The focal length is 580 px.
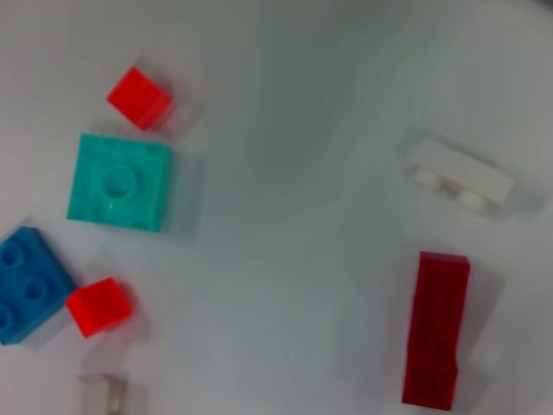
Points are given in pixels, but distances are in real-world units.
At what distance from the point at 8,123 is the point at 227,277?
0.104 metres

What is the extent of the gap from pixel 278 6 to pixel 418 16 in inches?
1.97

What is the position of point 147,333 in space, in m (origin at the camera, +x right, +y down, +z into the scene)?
(-0.046, 0.045, 0.210)

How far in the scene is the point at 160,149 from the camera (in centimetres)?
20.8

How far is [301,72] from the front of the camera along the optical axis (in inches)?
8.34

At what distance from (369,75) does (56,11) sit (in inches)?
4.83

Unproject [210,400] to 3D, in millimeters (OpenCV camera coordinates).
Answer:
(-23, 68, 204)

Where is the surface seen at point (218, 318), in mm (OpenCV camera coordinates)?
(-21, 39, 207)

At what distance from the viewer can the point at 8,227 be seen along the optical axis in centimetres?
22.3

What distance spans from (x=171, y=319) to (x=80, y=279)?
0.124 ft

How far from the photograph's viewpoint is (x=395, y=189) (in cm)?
20.2

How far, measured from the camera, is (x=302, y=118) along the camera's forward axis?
0.689ft

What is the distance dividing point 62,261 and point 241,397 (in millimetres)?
83

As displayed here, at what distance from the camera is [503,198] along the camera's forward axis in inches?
7.26

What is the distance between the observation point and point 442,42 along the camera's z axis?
205 millimetres

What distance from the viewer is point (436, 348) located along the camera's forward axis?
185mm

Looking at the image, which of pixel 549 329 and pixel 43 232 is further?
pixel 43 232

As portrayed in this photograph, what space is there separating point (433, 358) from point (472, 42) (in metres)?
0.108

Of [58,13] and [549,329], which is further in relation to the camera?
[58,13]

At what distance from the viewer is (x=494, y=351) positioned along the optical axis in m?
0.192
